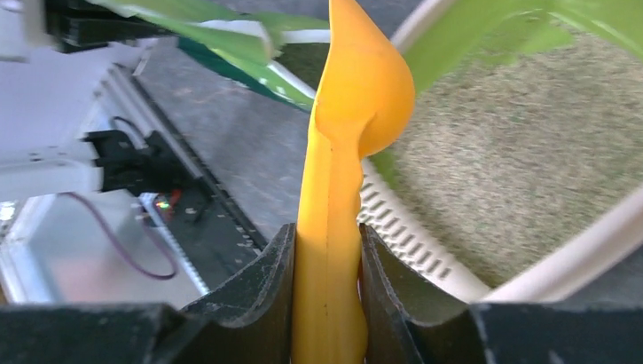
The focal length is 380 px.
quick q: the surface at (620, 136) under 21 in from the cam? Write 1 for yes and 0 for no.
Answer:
1
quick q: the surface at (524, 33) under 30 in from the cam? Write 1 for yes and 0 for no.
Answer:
1
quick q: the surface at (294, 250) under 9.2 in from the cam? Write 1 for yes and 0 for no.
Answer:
1
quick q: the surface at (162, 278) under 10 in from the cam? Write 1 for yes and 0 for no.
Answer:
0
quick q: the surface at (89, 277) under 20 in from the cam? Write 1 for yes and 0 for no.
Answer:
0
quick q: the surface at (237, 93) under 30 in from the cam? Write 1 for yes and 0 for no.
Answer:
1
